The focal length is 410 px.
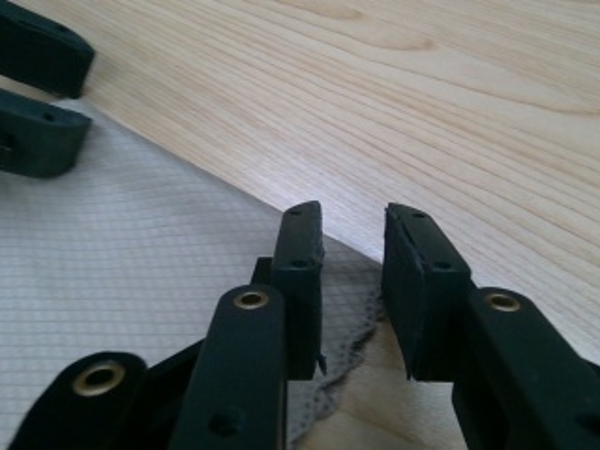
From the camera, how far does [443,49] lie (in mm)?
153

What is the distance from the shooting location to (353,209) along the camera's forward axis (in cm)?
12.4

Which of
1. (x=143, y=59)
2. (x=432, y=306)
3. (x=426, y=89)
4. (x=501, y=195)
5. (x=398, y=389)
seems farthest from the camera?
(x=143, y=59)

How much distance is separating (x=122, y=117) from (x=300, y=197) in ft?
0.247

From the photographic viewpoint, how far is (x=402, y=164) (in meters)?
0.130

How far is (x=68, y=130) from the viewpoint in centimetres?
12.7

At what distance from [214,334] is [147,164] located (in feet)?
0.302

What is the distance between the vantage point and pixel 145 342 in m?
0.109

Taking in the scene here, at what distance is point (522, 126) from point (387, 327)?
0.275 ft

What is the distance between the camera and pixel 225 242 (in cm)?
11.0

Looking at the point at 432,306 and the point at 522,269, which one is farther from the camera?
the point at 522,269

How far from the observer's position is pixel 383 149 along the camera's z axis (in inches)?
5.25

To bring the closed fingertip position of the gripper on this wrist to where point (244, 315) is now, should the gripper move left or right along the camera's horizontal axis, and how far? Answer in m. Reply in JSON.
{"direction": "left", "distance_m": 0.023}

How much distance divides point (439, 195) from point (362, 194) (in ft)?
0.077

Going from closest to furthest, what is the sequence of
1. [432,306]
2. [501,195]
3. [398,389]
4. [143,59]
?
[432,306], [398,389], [501,195], [143,59]

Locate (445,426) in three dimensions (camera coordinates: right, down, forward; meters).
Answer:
(0.034, 0.047, 0.094)

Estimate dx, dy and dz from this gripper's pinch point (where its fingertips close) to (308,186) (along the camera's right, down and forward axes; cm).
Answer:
(-1.2, -1.9, 1.7)

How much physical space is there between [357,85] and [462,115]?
0.039 m

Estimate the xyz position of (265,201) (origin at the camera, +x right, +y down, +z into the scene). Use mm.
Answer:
(-11, -7, 128)

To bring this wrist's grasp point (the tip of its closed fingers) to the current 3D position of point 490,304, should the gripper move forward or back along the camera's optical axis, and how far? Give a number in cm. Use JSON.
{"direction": "back", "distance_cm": 4.6}

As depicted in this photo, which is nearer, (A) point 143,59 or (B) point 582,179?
(B) point 582,179

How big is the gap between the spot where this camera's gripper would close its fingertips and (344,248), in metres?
0.006

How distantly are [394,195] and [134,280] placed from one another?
0.081 meters

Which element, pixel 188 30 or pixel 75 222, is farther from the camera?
pixel 188 30

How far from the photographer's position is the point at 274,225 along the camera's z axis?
107 mm

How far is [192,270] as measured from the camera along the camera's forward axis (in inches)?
4.66

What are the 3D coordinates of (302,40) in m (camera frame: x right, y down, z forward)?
(0.001, -0.074, 0.162)
